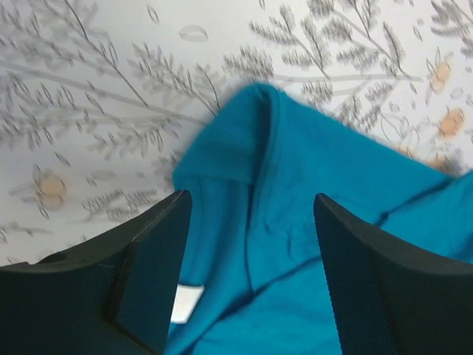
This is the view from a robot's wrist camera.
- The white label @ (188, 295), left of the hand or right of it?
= left
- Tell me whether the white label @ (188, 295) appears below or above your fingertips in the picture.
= below
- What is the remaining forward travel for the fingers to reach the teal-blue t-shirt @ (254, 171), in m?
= 0.019
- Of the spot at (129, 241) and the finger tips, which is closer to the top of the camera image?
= the finger tips
